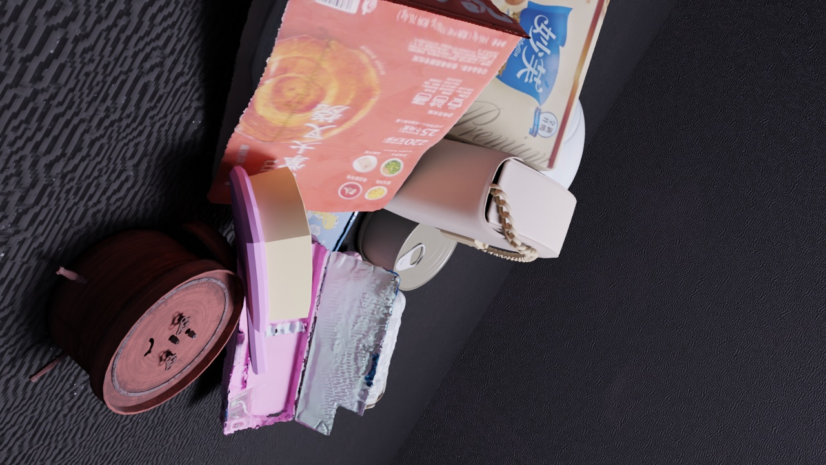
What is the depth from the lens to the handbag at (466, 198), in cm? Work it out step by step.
Opposite edges: (408, 177), (569, 225)
Physical size across the line of sight ~ 17.4 cm
Size in pixels = sqrt((569 - 408)**2 + (225 - 177)**2) = 168 px
Focal length ~ 590 px
Depth = focal length * physical size / size in pixels = 590 * 17.4 / 168 = 61.1 cm
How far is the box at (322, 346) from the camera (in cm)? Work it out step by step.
Opposite edges: (319, 243), (319, 432)
Physical size across the line of sight ~ 19.4 cm
Size in pixels = 432 - 243 = 189 px
Depth = focal length * physical size / size in pixels = 590 * 19.4 / 189 = 60.6 cm
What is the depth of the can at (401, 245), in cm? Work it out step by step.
Opposite edges: (361, 221), (439, 271)
Physical size across the line of sight ~ 12.4 cm
Size in pixels = sqrt((439 - 361)**2 + (271 - 221)**2) = 93 px
Depth = focal length * physical size / size in pixels = 590 * 12.4 / 93 = 78.7 cm
